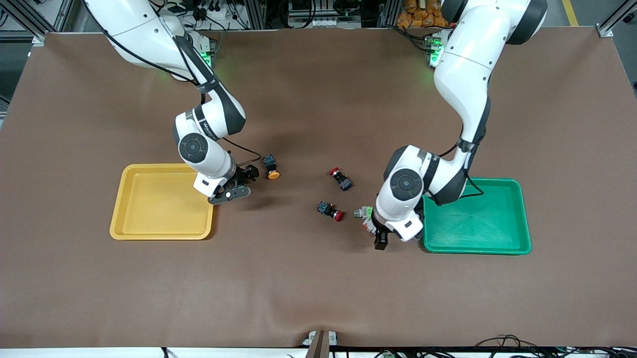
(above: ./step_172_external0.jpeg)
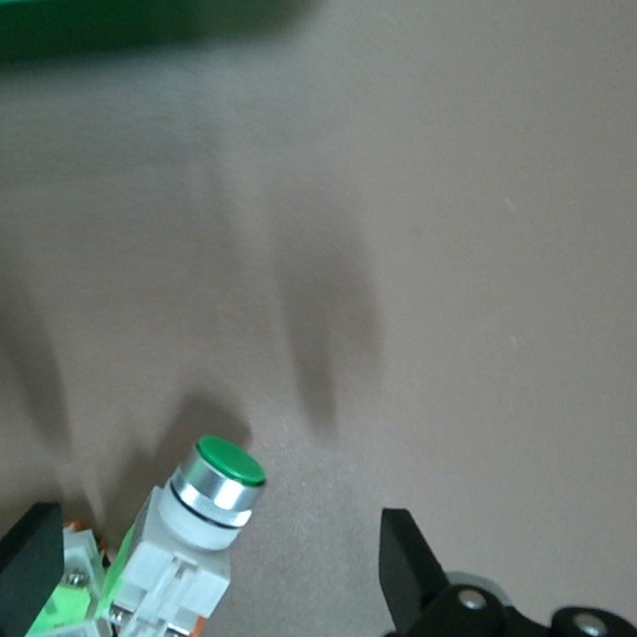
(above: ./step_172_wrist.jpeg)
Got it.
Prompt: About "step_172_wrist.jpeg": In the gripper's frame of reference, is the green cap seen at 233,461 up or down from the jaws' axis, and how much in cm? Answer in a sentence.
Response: It's 2.3 centimetres up.

